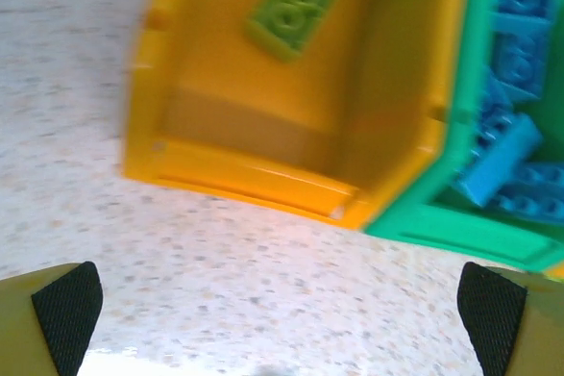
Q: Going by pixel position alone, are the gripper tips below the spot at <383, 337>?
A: no
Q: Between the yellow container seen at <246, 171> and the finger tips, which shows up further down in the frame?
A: the finger tips
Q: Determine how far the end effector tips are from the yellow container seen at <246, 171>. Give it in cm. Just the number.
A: 7.8
